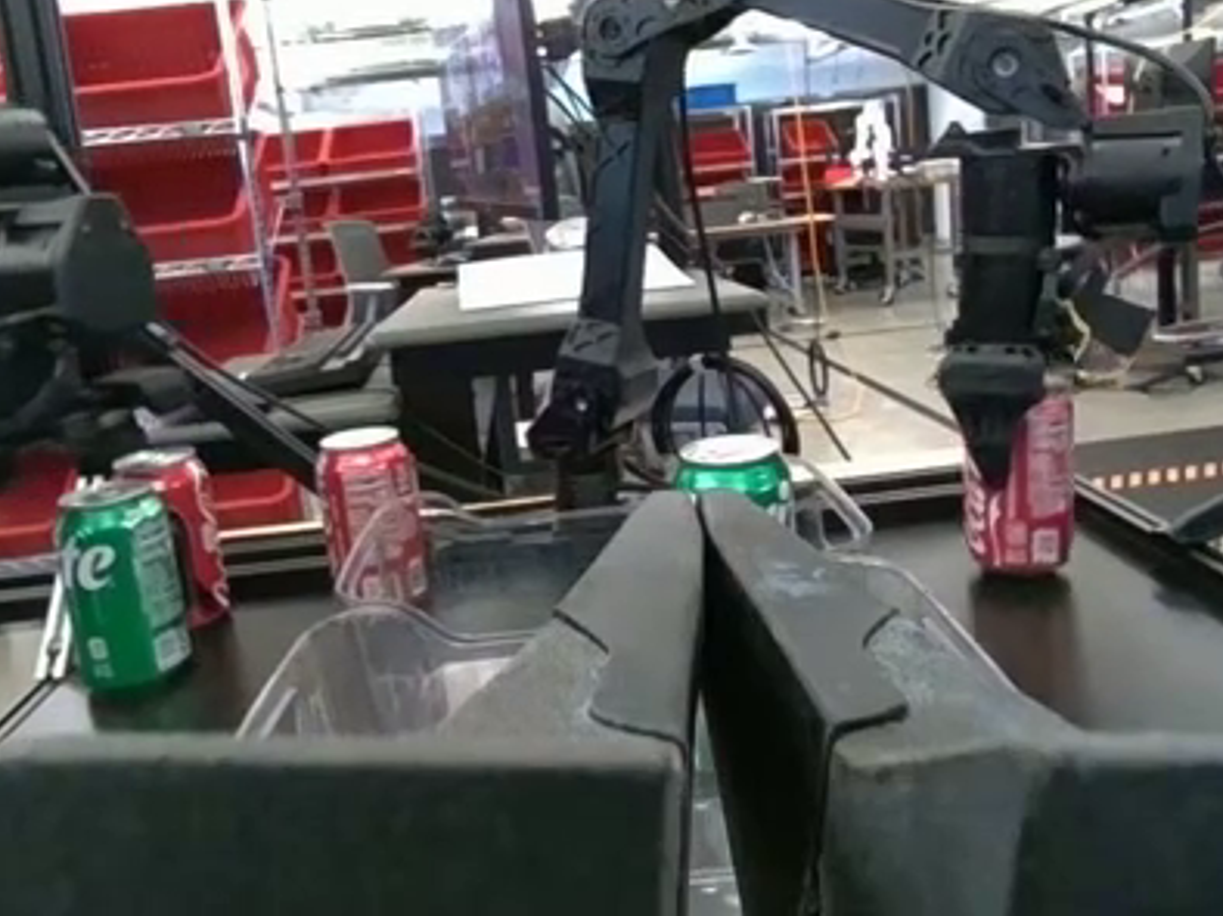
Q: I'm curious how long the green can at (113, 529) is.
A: 13.2cm.
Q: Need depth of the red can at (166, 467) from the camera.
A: 69.2cm.
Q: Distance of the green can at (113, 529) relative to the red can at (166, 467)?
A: 8.0cm.
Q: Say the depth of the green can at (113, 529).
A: 61.8cm.
